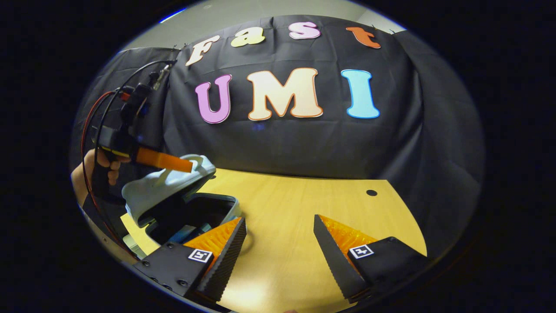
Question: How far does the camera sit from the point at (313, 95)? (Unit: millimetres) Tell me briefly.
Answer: Seen from the camera, the point at (313, 95) lies at a depth of 588 mm.

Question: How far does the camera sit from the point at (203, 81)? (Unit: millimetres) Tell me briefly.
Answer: Seen from the camera, the point at (203, 81) lies at a depth of 657 mm.

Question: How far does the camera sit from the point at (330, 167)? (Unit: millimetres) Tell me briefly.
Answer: Seen from the camera, the point at (330, 167) lies at a depth of 675 mm.

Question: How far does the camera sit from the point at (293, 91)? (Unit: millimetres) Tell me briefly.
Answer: Seen from the camera, the point at (293, 91) lies at a depth of 598 mm.

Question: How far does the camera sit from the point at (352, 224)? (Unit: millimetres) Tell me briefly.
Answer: Seen from the camera, the point at (352, 224) lies at a depth of 360 mm.

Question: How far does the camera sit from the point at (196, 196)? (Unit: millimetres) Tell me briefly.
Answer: Seen from the camera, the point at (196, 196) lies at a depth of 440 mm.

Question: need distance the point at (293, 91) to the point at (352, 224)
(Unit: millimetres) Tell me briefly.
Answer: A string stretched from the point at (293, 91) to the point at (352, 224) would measure 680 mm.

